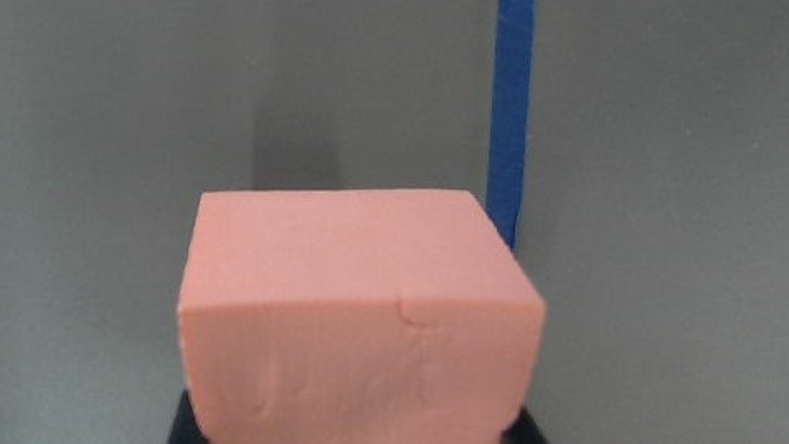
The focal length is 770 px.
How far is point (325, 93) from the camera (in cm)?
20.1
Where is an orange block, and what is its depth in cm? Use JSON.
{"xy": [360, 327], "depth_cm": 12.2}
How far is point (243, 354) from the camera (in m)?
0.123
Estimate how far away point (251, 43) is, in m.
0.200
